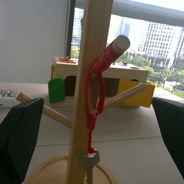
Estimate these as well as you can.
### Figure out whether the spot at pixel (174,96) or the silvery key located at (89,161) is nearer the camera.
silvery key located at (89,161)

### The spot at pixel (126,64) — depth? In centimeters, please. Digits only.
53.3

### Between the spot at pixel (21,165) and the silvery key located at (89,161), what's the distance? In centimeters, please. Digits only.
11.5

